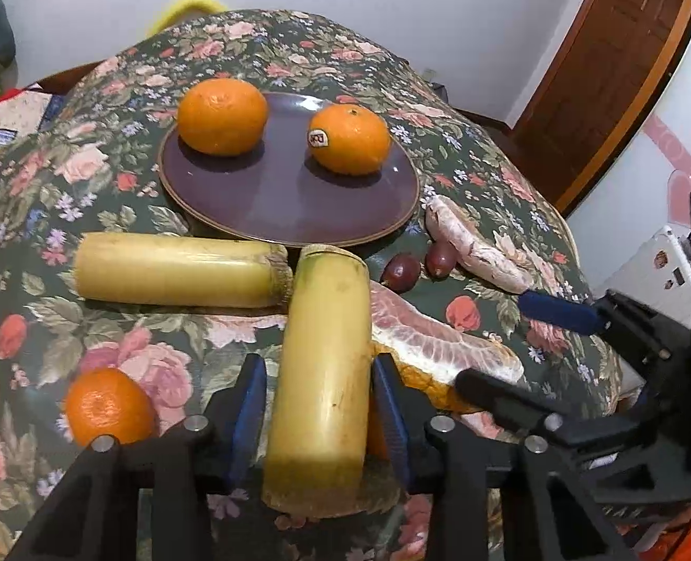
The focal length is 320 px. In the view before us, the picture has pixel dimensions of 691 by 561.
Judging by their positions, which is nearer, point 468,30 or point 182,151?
point 182,151

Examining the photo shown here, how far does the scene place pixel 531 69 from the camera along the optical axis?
1580 millimetres

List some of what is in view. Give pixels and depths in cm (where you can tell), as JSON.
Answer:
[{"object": "floral cloth", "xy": [268, 49], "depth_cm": 41.3}, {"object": "wooden door", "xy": [608, 65]}, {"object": "purple plate", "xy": [289, 206], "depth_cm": 20.4}]

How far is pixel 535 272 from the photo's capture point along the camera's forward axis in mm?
239

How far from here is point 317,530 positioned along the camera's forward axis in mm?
100

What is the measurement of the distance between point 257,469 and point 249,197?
0.16 meters

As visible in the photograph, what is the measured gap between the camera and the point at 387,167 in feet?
0.83

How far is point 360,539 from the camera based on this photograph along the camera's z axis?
0.10 metres

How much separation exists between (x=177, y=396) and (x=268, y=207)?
128 millimetres

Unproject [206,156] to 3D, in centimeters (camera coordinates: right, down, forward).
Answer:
(-10.0, -9.1, 20.7)

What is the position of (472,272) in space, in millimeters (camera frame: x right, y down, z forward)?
(87, -6, 208)

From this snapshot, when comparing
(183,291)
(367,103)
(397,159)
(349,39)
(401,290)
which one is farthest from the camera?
(349,39)

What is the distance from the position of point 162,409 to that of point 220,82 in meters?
0.21

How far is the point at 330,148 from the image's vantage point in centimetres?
20.8

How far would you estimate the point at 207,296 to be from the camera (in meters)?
0.14

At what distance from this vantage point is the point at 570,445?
7.7 cm

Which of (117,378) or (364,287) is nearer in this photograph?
(117,378)

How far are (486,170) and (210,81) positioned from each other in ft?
0.99
